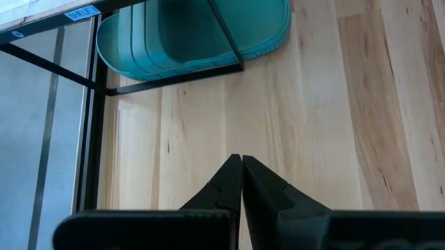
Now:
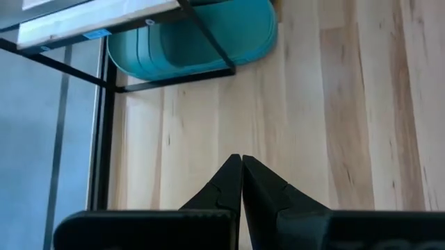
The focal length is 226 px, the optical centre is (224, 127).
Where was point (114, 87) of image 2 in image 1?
[104, 89]
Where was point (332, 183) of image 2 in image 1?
[365, 190]
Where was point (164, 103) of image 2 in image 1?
[162, 105]
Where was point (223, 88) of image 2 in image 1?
[230, 86]
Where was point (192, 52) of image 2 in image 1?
[195, 45]
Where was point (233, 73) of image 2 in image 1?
[241, 70]
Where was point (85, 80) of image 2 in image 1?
[71, 80]
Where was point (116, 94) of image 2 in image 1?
[106, 97]
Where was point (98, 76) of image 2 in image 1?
[86, 76]
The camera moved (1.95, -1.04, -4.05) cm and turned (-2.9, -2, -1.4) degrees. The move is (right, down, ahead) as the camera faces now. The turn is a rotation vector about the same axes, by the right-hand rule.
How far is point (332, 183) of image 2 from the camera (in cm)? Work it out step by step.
Same point in image 1: (365, 190)
Lens distortion: small
Without the rotation = (365, 190) rotated by (2.9, 2, 1.4) degrees = (373, 183)
Shift in x = 373 - 332 = 41 px
Pixels from centre = 373 - 224 = 149 px
Depth = (focal length * move right - pixels from centre * move ahead) / shift = (226 * 1.95 - 149 * (-4.05)) / 41 = (440.7 - (-603.45)) / 41 = 1044.15 / 41 = 25.5 cm
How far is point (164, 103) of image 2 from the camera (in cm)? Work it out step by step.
Same point in image 1: (162, 105)
Lens distortion: small
Without the rotation = (162, 105) rotated by (2.9, 2, 1.4) degrees = (171, 92)
Shift in y = 92 - 103 = -11 px
Pixels from centre = 92 - 127 = -35 px
Depth = (focal length * move down - pixels from centre * move ahead) / shift = (226 * (-1.04) - (-35) * (-4.05)) / (-11) = (-235.04 - 141.75) / (-11) = -376.79 / (-11) = 34.3 cm
